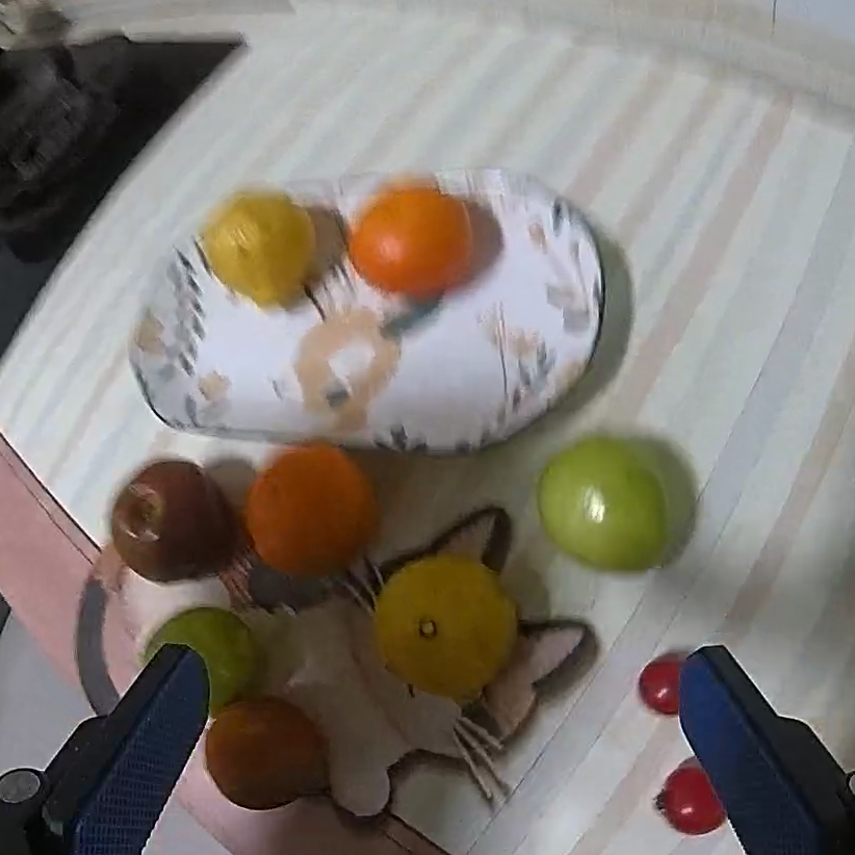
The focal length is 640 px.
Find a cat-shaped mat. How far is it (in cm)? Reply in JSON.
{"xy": [529, 665], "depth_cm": 27.7}
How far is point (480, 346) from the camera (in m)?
0.318
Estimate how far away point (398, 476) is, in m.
0.319
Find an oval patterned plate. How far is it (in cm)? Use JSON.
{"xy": [529, 353], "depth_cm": 30.8}
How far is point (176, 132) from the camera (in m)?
0.461
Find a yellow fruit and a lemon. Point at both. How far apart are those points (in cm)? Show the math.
Yellow fruit: at (443, 625), depth ≈ 24.0 cm
Lemon: at (259, 249), depth ≈ 31.2 cm
Offset across the image ≈ 20.0 cm
Depth offset = 31.2 - 24.0 = 7.2 cm
Distance = sqrt(offset across the image^2 + depth offset^2) = sqrt(20.0^2 + 7.2^2) = 21.3 cm
